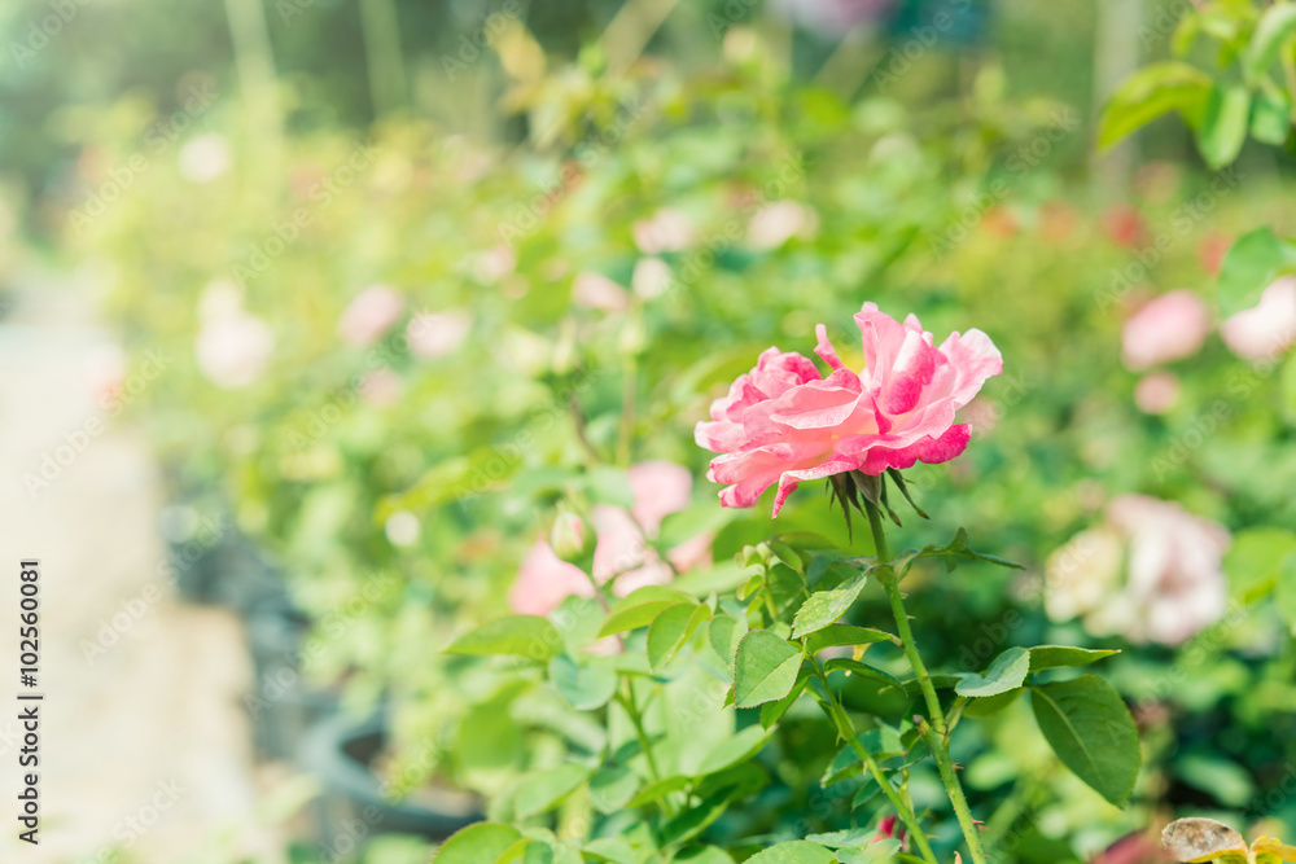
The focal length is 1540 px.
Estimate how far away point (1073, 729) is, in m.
0.48
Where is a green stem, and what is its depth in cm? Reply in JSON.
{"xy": [642, 737], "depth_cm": 54.0}
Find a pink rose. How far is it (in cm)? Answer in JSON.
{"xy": [845, 409], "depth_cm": 43.4}
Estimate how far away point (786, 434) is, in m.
0.44
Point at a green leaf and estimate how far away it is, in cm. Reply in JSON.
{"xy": [1090, 733], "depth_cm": 47.8}
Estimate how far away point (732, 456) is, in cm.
44.2
